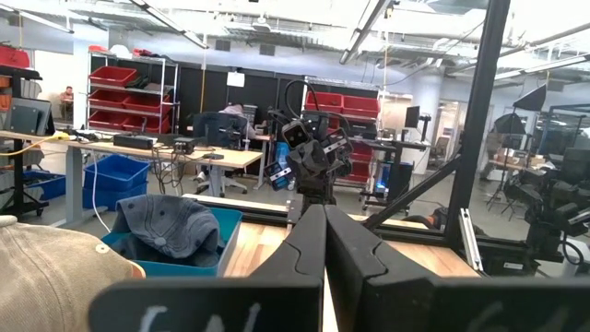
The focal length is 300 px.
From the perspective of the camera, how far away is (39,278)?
190mm

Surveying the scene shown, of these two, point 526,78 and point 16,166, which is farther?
point 526,78

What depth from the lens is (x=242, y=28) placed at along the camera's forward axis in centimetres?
471.5

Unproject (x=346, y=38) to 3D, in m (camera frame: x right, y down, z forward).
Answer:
(0.776, -2.081, 4.731)

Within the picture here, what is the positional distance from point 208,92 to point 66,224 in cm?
276.9

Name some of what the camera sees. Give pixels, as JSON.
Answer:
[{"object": "thin black cable", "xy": [297, 92]}]

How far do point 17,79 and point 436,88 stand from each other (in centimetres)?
502.2

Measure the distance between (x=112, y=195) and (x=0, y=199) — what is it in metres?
0.805

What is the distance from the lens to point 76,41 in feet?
14.969

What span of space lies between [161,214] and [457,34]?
4.844 m

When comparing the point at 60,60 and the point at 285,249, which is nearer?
the point at 285,249

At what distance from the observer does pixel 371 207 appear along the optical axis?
161.65 inches

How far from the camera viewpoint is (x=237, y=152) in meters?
2.471

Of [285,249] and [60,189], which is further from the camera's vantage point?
[60,189]

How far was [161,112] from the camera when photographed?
4.453 m

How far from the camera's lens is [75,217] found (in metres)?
2.579

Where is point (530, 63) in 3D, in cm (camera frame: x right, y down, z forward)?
(353.6, -160.7, 447.6)

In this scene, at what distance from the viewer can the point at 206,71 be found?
15.198ft
